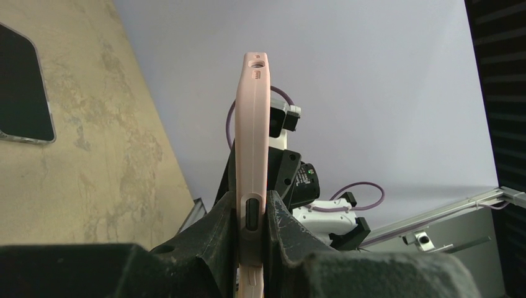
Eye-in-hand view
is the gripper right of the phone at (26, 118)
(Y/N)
Y.
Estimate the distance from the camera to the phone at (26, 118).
12.3 inches.
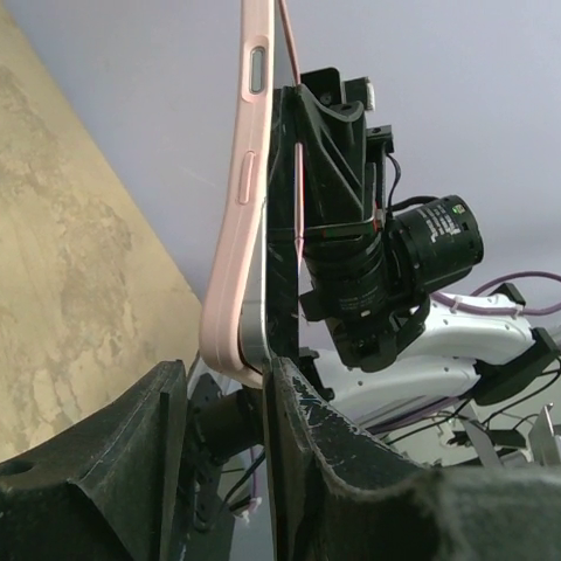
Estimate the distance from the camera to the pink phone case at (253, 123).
6.2 inches.
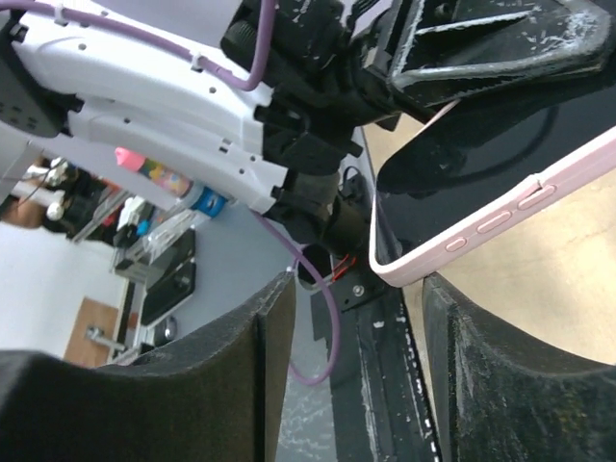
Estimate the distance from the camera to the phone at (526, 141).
5.5 inches.
